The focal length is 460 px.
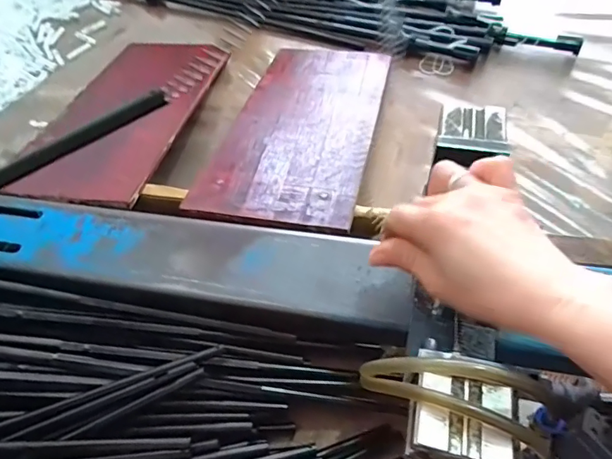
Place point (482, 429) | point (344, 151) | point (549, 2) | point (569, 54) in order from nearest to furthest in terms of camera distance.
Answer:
point (482, 429) < point (344, 151) < point (569, 54) < point (549, 2)

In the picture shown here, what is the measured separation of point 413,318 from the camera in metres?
0.344

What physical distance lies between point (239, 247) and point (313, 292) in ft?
0.265

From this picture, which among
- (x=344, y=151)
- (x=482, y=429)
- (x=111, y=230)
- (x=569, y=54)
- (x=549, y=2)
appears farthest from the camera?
(x=549, y=2)

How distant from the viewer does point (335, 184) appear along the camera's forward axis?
0.464 meters

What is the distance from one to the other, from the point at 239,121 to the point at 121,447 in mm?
369

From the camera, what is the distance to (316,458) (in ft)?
1.197

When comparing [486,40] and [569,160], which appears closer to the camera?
[569,160]

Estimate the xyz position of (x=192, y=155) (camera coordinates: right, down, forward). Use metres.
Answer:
(-0.151, -0.099, 0.611)

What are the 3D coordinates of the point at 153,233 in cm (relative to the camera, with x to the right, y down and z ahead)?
(-14.2, 0.4, 42.9)

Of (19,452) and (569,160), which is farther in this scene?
(569,160)

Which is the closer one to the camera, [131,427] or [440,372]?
[440,372]

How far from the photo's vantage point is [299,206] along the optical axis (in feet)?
1.463

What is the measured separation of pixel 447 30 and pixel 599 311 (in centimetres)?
54.4

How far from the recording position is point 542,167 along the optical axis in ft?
1.753

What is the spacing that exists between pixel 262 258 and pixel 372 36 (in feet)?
1.457

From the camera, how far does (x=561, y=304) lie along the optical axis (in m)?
0.236

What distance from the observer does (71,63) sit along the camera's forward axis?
0.725 m

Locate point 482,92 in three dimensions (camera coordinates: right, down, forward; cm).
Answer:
(23.6, -18.3, 61.7)

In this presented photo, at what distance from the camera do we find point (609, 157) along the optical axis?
1.769ft

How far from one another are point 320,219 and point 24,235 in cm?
28.1

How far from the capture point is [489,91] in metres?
0.615

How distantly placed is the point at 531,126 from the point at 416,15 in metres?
0.244
